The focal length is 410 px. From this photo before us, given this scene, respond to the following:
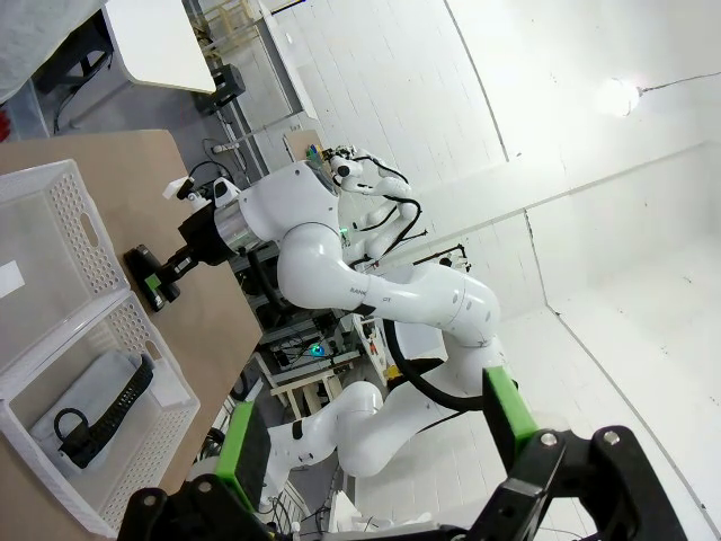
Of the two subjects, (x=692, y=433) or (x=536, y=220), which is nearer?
(x=692, y=433)

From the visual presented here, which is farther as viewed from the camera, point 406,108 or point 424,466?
point 406,108

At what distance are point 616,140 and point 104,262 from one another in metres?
4.672

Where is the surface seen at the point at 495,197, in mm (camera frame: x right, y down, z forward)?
(1381, -823, 4061)

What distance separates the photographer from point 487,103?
365.7 centimetres

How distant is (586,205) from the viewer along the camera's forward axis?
4013 millimetres

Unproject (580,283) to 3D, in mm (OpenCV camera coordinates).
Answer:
(2597, 78, 4403)

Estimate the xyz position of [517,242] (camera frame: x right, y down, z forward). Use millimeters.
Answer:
(1694, -371, 4246)

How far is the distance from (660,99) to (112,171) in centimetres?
500.6

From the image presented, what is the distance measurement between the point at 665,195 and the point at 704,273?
1039 millimetres

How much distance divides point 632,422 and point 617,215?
97.55 inches

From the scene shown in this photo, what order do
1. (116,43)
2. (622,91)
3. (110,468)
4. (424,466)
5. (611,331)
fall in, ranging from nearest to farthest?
(110,468), (116,43), (622,91), (424,466), (611,331)

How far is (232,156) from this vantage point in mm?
3479

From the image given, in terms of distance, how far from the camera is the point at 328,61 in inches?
140.87

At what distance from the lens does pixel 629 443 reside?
0.280ft

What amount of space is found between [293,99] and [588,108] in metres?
2.967

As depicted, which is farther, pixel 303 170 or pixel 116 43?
pixel 116 43

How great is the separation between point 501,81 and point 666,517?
13.824 feet

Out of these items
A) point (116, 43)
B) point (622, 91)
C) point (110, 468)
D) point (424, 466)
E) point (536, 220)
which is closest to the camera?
point (110, 468)

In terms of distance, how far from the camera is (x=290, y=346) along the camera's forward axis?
2.915 m

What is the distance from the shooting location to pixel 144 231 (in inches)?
28.00

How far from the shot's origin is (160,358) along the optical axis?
0.566 m

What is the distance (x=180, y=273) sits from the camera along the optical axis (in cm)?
59.1
